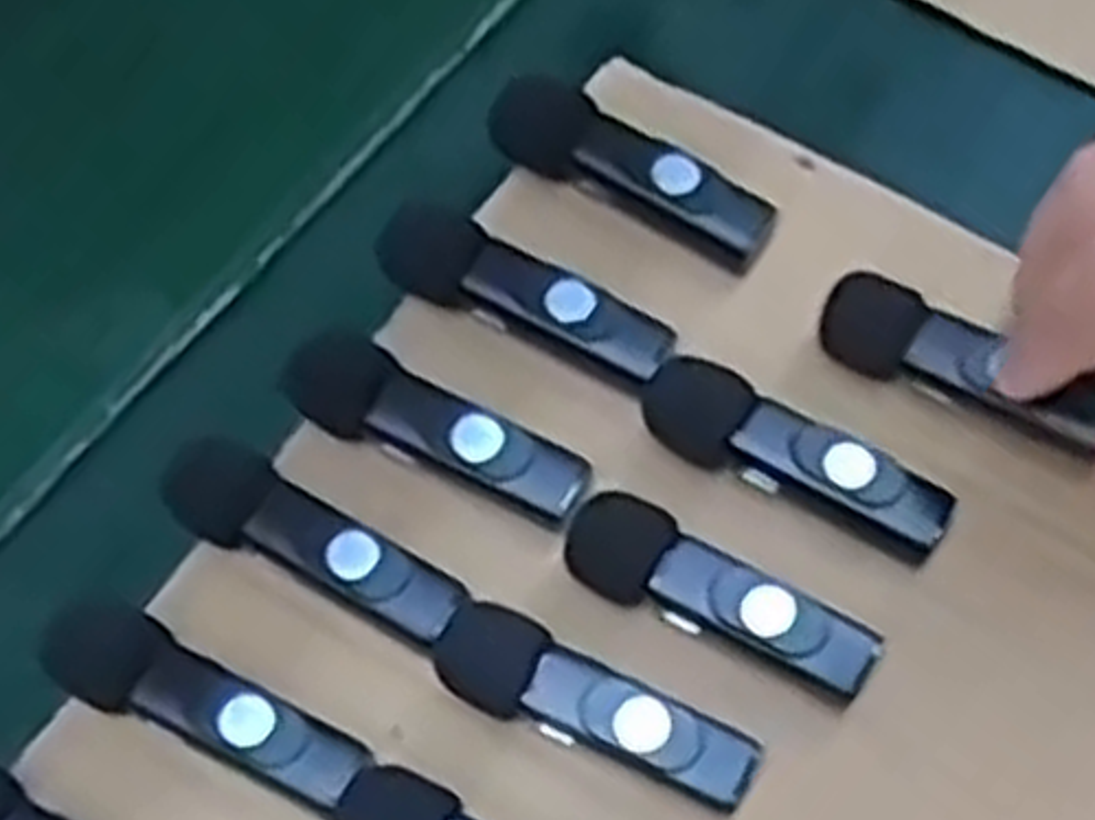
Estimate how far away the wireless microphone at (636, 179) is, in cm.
35.7
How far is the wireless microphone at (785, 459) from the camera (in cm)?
33.8
